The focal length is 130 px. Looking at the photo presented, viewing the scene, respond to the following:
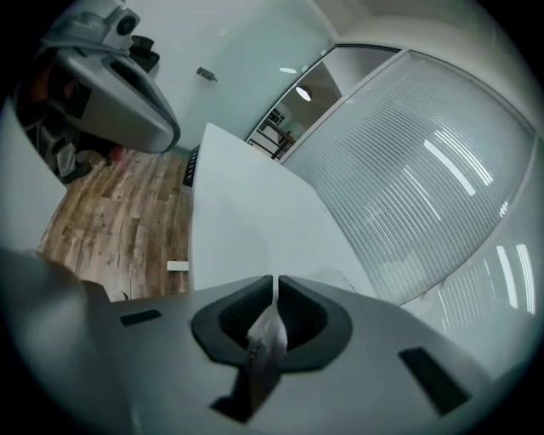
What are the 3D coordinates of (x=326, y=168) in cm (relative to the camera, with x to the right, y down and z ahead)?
(30.2, -26.1, 67.9)

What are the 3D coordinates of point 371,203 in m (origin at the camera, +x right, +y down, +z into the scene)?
(0.439, -0.049, 0.498)

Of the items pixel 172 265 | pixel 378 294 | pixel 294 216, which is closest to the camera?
pixel 294 216

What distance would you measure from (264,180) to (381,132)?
2.289ft

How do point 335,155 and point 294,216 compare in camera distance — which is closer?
point 294,216

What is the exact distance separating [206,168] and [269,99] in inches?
60.93

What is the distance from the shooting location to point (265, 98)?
1119mm

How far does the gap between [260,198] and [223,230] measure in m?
0.12

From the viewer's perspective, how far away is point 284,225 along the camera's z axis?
237 millimetres

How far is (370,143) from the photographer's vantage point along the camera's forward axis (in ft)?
1.71

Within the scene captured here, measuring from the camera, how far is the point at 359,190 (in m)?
0.54

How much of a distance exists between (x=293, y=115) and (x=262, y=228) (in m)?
3.38

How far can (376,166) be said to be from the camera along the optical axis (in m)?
0.50

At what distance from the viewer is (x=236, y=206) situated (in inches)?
6.85

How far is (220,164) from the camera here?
0.21 m

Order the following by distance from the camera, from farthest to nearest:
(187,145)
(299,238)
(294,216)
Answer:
(187,145) → (294,216) → (299,238)

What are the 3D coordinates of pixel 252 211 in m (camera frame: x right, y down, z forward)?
(-0.033, -0.005, 0.193)

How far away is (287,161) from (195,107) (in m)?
1.15

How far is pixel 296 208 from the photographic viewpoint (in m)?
0.33

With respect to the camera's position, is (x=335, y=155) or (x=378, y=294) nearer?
(x=378, y=294)

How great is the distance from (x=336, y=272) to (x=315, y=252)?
0.07 m

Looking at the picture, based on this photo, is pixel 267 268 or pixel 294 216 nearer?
pixel 267 268

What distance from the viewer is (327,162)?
2.230 ft
